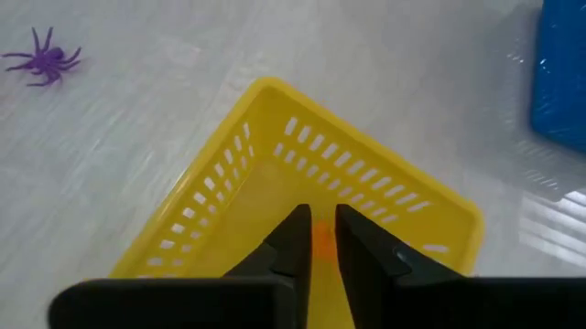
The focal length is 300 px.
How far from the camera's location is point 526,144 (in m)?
0.23

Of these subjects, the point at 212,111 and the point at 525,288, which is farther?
the point at 212,111

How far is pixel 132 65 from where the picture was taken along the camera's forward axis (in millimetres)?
165

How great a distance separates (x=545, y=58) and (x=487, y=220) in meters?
0.14

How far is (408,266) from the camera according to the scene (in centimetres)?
6.2

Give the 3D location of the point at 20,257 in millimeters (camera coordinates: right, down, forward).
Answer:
(-115, 38, 123)

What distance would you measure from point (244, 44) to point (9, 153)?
0.442 feet

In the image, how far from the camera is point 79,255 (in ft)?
0.42

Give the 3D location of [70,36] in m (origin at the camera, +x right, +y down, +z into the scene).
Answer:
(-0.124, -0.072, 0.161)

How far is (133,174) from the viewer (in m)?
0.15

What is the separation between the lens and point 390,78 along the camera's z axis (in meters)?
0.22

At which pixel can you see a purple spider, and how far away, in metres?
(41,62), 0.152 metres

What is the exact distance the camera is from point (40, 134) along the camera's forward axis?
0.462 feet

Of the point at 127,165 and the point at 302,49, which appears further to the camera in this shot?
the point at 302,49

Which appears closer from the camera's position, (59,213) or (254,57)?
(59,213)

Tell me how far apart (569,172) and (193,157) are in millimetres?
285

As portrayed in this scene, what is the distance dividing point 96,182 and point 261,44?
4.98 inches

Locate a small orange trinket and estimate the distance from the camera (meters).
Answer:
(322,241), 0.159 meters

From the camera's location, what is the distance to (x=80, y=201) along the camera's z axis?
136 millimetres
